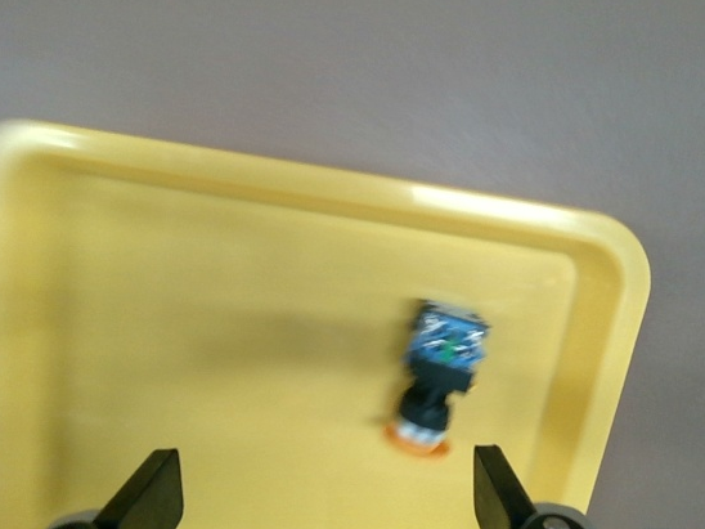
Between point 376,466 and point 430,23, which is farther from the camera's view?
point 376,466

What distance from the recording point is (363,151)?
258 mm

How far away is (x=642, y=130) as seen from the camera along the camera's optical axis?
25.1 cm

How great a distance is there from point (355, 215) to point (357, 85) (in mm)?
65

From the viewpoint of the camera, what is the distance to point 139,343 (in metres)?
0.281

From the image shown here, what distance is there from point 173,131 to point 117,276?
8.5cm

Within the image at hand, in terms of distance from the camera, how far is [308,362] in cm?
27.9

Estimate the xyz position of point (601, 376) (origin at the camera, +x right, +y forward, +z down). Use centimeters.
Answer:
(12.6, 24.8, 5.7)

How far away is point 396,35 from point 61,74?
172 mm

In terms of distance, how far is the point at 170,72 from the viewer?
25.5 centimetres

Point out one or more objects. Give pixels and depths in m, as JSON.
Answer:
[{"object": "tray floor", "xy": [203, 285], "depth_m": 0.274}]

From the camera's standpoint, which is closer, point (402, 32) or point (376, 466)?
point (402, 32)

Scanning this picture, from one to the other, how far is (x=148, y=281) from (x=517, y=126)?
0.213 metres

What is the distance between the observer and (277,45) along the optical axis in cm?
25.1

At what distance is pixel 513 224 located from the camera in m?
0.237

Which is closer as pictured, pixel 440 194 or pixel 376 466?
pixel 440 194

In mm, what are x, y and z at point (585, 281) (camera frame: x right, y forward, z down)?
(123, 259, 9)

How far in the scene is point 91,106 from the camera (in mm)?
260
